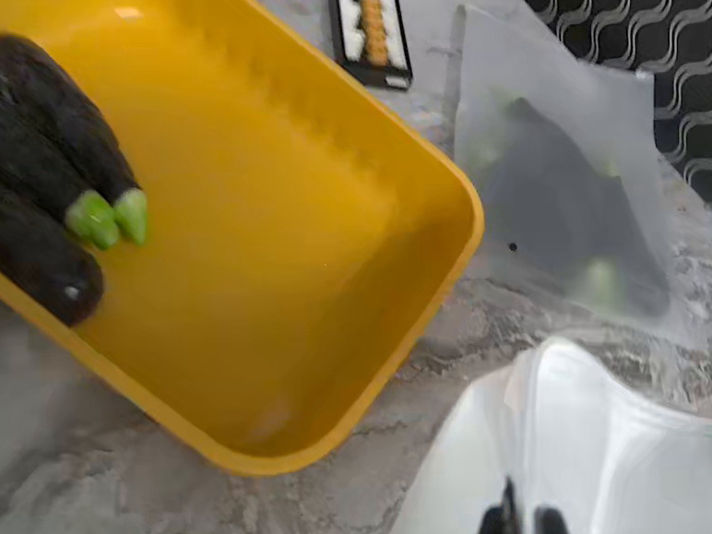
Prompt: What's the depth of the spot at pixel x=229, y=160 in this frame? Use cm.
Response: Somewhere near 51cm.

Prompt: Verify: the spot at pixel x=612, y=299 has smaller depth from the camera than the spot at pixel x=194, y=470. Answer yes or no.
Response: no

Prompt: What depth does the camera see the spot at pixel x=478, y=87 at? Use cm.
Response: 59cm or so.

